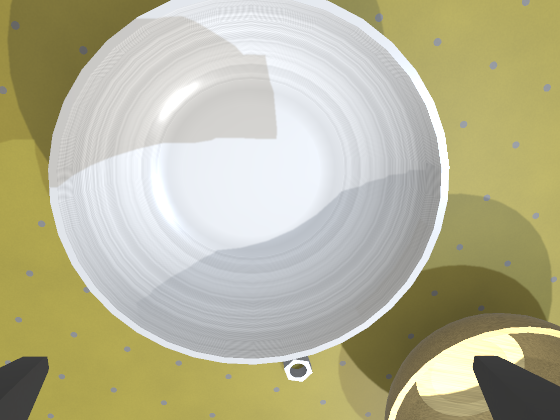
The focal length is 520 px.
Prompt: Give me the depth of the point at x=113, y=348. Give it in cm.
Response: The depth is 26.3 cm.

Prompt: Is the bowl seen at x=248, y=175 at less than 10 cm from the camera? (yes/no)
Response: no

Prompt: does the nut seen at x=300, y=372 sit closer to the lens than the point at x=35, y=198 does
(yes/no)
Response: no

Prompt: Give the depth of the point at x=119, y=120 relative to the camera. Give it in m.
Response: It's about 0.206 m away.

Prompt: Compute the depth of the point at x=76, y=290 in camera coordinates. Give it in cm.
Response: The point at x=76, y=290 sits about 25.0 cm away.

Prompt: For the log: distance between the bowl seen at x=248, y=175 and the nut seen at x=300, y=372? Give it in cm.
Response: Just about 11.0 cm.

